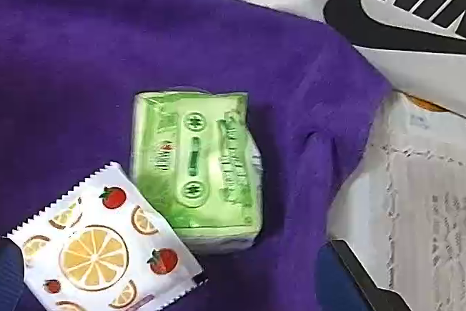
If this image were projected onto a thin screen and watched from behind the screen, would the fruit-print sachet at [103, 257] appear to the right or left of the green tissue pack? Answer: Right.
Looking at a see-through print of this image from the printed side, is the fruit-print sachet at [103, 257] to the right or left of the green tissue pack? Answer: Left.
